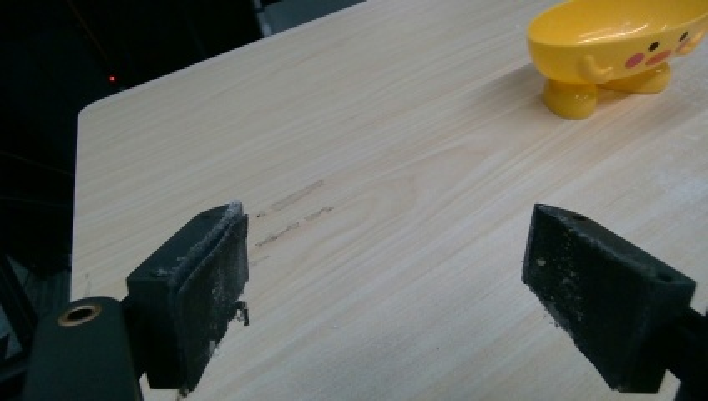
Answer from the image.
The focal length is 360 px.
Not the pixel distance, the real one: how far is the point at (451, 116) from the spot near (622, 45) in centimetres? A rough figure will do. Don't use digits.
eleven centimetres
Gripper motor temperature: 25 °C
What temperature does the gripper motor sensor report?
25 °C
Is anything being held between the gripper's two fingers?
No, nothing is.
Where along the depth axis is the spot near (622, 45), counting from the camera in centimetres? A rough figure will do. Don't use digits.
twenty-two centimetres
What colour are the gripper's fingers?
Black
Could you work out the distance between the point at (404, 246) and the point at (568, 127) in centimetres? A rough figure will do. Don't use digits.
fifteen centimetres
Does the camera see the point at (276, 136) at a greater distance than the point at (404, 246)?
yes
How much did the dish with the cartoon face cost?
I can't tell its price from the photo.
